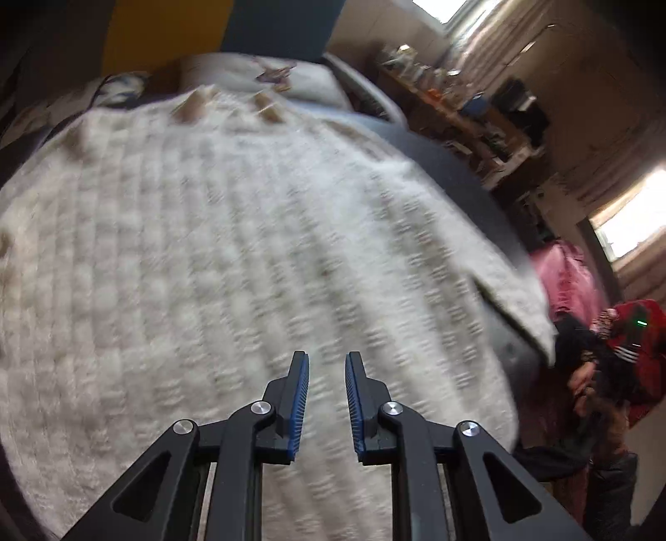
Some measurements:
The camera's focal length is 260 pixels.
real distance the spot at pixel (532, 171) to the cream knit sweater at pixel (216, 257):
114.8 inches
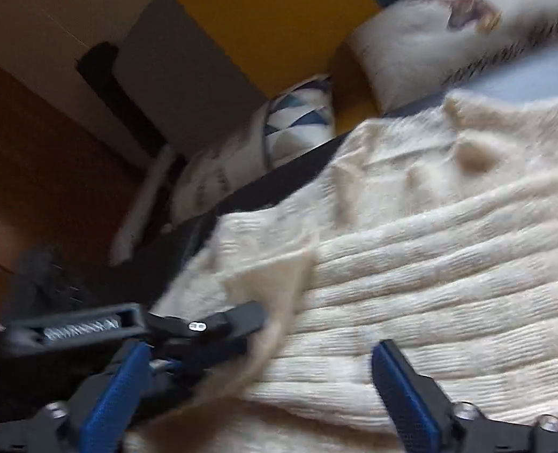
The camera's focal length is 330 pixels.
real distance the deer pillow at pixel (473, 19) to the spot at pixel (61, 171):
60.3 inches
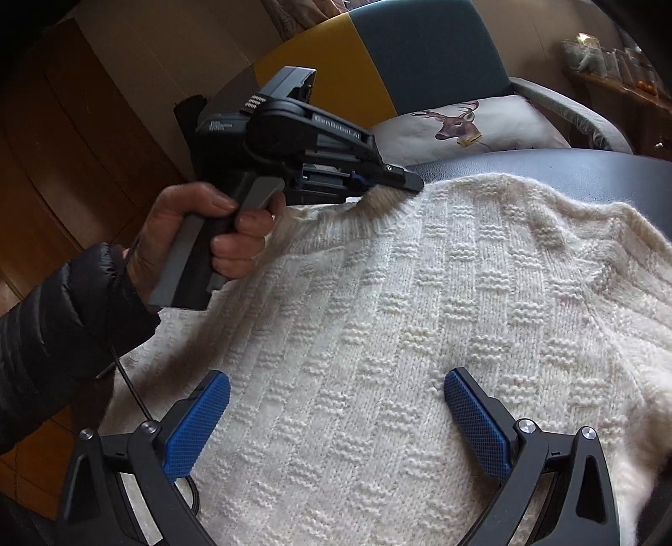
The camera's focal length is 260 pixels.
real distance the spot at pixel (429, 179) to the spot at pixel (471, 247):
5.0 inches
